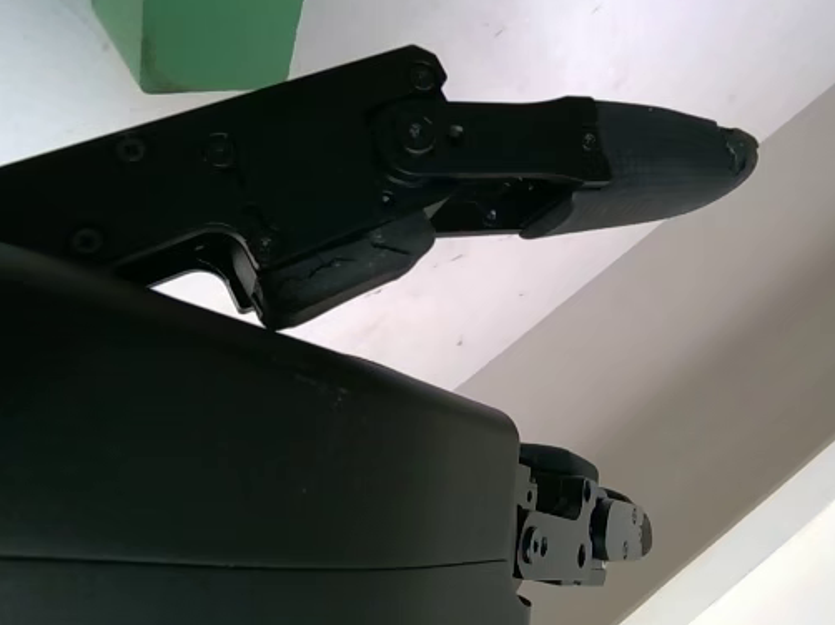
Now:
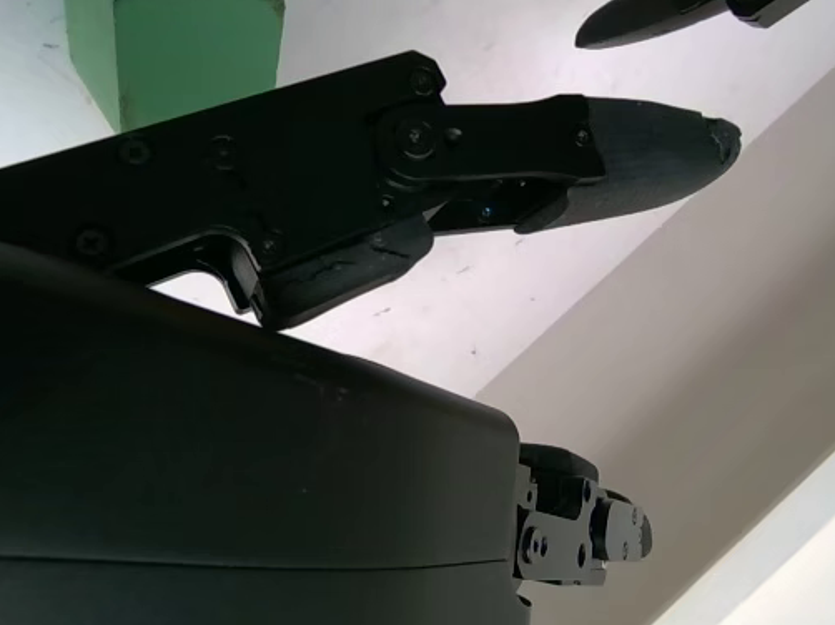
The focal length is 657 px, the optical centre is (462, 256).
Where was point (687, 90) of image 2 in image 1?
[691, 95]
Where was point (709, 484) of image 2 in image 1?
[683, 491]
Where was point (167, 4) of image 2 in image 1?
out of view
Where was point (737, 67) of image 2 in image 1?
[739, 77]
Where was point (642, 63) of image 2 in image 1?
[648, 65]
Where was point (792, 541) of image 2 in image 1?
[762, 548]
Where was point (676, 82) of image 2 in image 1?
[678, 86]
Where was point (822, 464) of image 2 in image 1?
[796, 475]
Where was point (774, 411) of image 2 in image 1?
[751, 423]
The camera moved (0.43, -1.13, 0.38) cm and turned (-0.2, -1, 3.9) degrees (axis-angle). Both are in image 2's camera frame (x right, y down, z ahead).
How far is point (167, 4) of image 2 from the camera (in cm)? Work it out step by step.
Same point in image 1: out of view, so can't triangulate
Depth ≈ 17.0 cm
